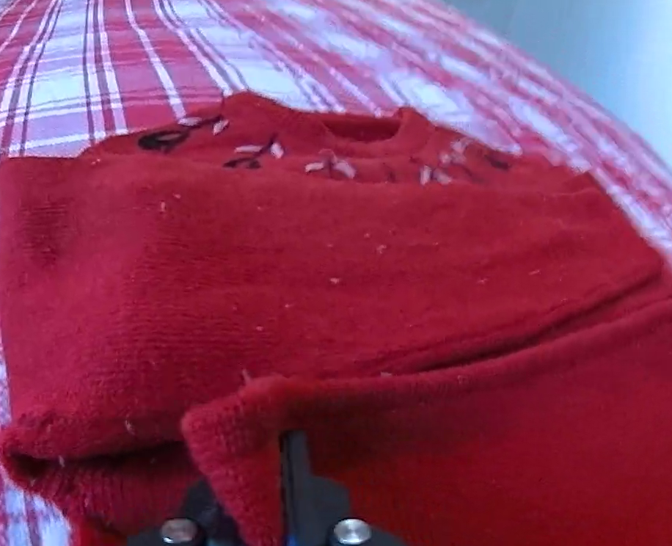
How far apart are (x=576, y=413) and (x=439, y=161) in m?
0.194

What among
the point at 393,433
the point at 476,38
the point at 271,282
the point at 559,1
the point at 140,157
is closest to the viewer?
the point at 393,433

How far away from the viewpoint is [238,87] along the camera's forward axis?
1.049ft

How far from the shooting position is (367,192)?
227 millimetres

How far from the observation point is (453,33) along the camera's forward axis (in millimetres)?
785

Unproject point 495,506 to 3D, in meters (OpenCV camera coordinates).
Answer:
(0.056, 0.074, 0.128)

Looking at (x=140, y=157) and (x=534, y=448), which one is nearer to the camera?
(x=534, y=448)

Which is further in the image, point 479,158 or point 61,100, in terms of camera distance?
point 479,158

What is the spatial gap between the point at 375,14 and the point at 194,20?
37.2 centimetres

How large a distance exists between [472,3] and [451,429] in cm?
218.8

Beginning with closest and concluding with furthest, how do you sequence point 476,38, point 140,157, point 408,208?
point 140,157 < point 408,208 < point 476,38

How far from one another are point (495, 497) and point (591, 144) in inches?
21.43

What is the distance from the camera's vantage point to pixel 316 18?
57.8 cm

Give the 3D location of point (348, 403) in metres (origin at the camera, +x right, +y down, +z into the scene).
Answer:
(0.004, 0.039, 0.131)

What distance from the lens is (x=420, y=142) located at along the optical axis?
31.6 cm

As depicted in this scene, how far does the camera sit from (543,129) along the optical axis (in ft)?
1.529

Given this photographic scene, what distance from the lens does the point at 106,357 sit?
117 mm

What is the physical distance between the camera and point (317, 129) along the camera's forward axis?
0.278 meters

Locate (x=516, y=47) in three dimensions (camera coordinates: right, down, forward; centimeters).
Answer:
(45.5, -55.8, 94.0)

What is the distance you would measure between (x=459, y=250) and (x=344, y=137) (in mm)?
119

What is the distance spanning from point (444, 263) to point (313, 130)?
12.8cm

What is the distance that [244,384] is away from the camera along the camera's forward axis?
12.8cm
